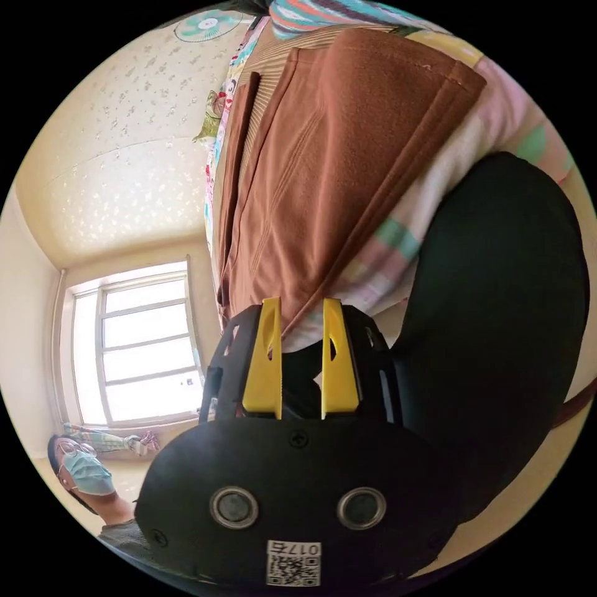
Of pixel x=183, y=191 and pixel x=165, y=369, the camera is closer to pixel x=183, y=191.
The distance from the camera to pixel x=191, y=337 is 1.73 meters.
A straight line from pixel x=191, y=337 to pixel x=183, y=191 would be 1.57 meters long.
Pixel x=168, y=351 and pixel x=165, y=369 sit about 0.21 meters from each other.
